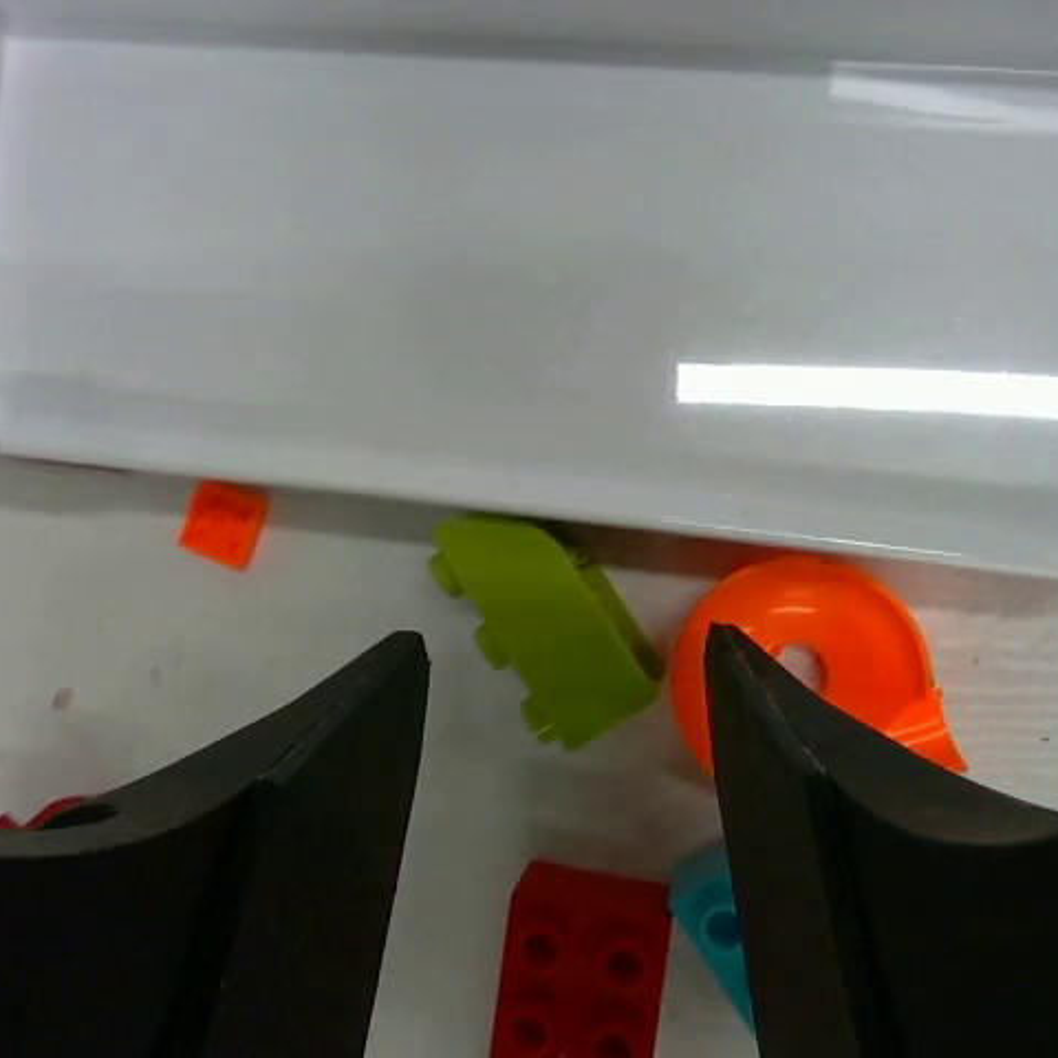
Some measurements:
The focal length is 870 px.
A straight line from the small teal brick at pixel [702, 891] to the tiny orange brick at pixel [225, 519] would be 12.8 cm long.
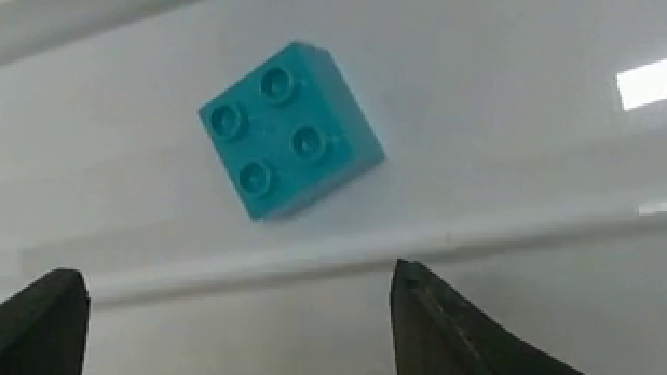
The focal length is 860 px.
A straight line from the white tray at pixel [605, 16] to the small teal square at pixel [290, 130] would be 7.3 cm long.
